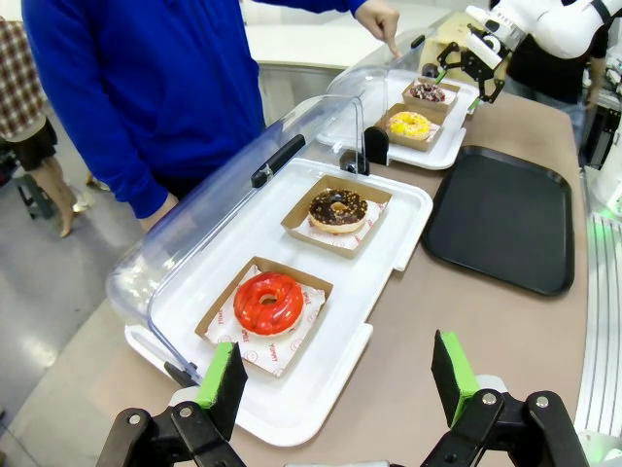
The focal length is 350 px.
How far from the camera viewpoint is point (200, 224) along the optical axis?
33.8 centimetres

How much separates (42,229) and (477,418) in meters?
3.103

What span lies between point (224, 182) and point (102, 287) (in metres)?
1.814

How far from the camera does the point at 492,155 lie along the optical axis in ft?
2.219

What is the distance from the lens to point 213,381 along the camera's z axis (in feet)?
0.350

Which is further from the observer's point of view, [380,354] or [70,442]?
[70,442]

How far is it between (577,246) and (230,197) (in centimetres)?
57.0

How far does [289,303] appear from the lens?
0.444 m

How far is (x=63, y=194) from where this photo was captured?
2051 millimetres

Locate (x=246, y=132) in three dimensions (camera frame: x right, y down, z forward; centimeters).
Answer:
(-14.4, -23.7, 75.6)

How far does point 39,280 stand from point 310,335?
2336 millimetres

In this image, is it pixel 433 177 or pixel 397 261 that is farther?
pixel 433 177

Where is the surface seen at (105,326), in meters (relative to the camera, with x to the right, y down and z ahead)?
(-1.066, 0.455, 1.579)

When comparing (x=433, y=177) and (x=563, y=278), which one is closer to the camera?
(x=563, y=278)

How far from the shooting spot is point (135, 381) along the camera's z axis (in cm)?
41.8

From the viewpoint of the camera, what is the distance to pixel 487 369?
38.4cm

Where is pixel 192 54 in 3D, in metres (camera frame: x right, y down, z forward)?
(-0.219, -0.341, 0.568)

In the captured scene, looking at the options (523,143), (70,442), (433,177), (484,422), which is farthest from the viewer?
(70,442)

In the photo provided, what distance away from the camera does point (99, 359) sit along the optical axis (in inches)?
56.81

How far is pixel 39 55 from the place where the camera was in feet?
1.234

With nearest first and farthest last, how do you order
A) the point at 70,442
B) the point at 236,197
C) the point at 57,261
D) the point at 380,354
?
the point at 236,197 → the point at 380,354 → the point at 70,442 → the point at 57,261

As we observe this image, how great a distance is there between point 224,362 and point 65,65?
555 millimetres

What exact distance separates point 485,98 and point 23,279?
9.105 feet
